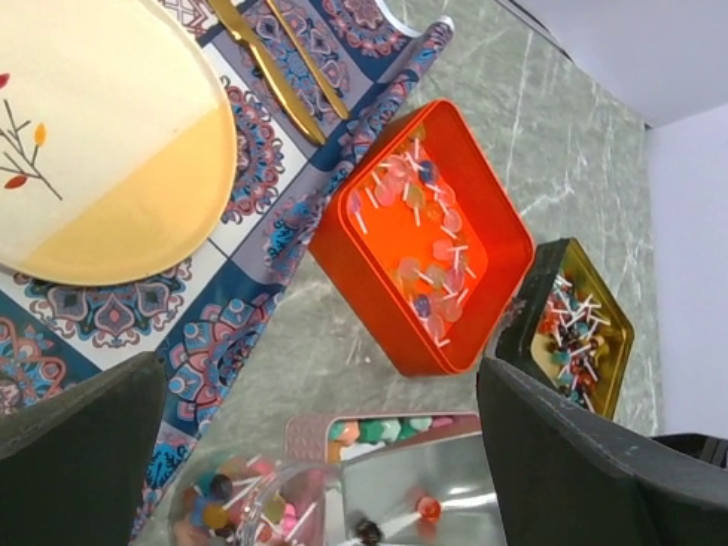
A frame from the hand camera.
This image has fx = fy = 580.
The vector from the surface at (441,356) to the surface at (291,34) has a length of 29.1 centimetres.
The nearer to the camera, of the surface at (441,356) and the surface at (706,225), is the surface at (441,356).
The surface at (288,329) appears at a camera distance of 44.2 centimetres.
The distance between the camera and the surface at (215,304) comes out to 40.2 centimetres.
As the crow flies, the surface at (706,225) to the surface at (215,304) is 81.4 centimetres.
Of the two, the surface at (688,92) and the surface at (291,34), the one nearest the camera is the surface at (291,34).
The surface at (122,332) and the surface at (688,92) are 89.8 centimetres apart.
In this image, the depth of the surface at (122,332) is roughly 35.7 centimetres.
